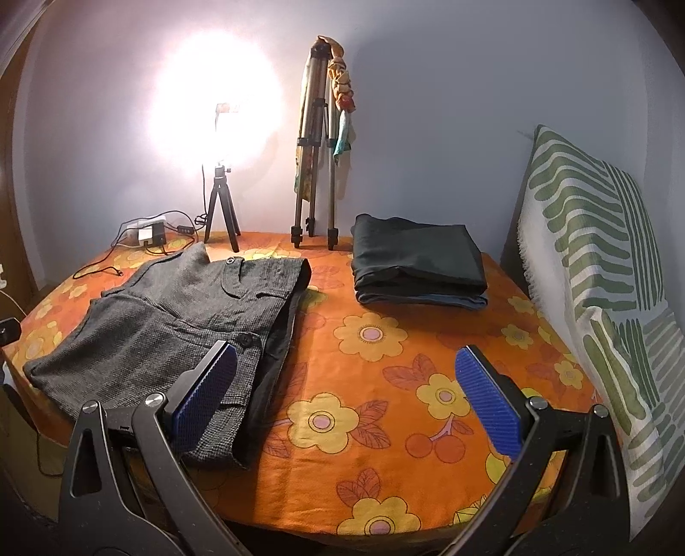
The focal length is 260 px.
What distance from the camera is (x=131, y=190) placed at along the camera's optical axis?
634 mm

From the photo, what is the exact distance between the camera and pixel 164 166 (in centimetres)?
60.2

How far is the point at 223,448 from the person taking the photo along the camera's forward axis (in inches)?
6.29

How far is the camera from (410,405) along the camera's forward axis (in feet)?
0.85

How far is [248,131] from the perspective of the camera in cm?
56.6

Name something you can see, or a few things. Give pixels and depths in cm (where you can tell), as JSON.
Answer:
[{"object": "green-striped cushion", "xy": [600, 279]}, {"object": "tall folded tripod", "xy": [314, 141], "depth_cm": 52.1}, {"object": "small tripod", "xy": [220, 181], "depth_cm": 53.9}]

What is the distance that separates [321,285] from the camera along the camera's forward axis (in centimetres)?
47.5

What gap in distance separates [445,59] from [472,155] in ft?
0.86

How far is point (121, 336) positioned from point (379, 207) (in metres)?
0.62

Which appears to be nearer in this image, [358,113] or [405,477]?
[405,477]

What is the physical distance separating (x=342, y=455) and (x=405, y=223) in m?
0.49

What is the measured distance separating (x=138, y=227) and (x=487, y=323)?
88.4cm

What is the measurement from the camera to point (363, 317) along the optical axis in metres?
0.40

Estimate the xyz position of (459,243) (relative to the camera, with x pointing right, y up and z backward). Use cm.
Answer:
(21.4, 5.1, -45.4)

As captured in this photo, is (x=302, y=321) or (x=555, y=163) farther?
(x=555, y=163)

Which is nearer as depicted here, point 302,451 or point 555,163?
point 302,451

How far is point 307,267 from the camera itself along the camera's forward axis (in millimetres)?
444

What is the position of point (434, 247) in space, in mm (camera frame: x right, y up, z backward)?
(163, 43, -454)
